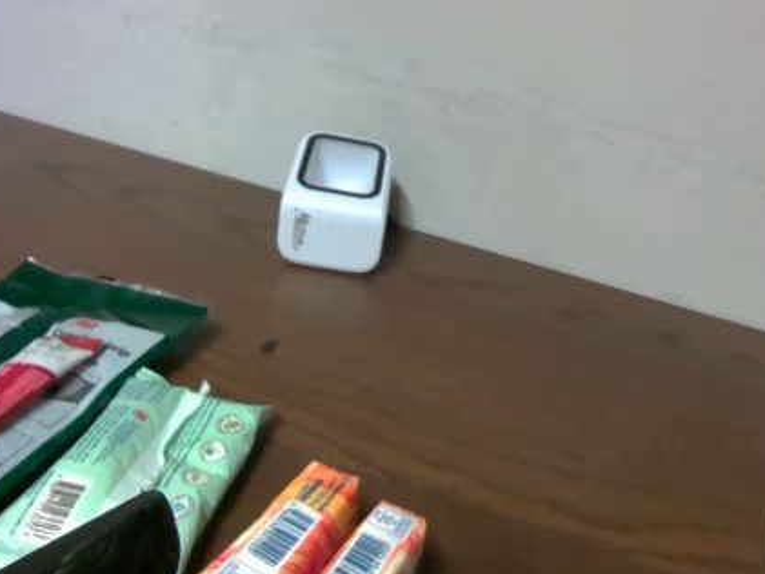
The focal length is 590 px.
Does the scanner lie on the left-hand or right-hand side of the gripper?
left
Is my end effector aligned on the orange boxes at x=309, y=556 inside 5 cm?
Nope.
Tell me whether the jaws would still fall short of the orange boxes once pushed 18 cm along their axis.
Nope.
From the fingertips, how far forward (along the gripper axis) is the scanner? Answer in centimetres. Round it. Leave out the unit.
42
